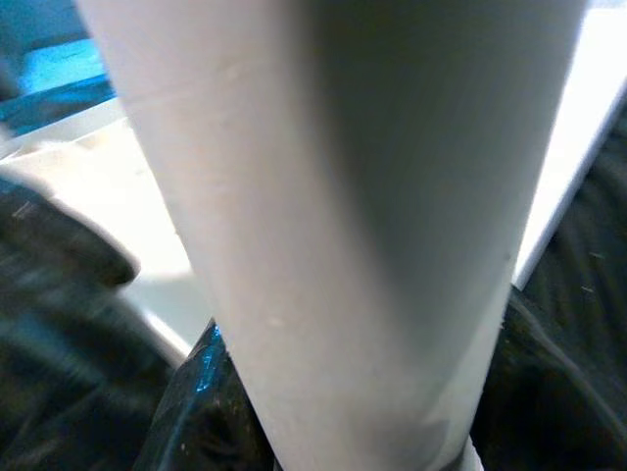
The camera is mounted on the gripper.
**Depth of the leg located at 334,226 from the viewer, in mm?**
48mm

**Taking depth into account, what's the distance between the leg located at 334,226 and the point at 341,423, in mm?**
28mm

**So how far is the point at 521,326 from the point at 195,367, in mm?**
51mm

